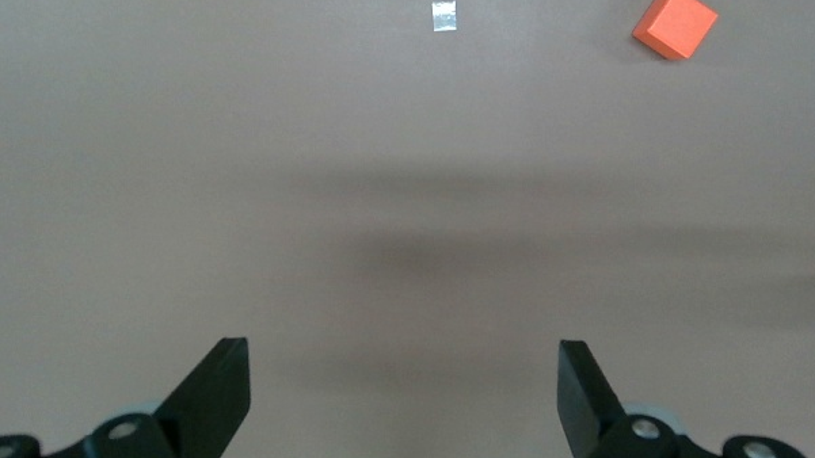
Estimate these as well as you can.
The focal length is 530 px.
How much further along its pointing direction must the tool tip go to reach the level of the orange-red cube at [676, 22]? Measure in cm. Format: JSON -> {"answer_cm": 34.7}
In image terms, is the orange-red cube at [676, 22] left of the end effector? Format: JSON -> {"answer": false}
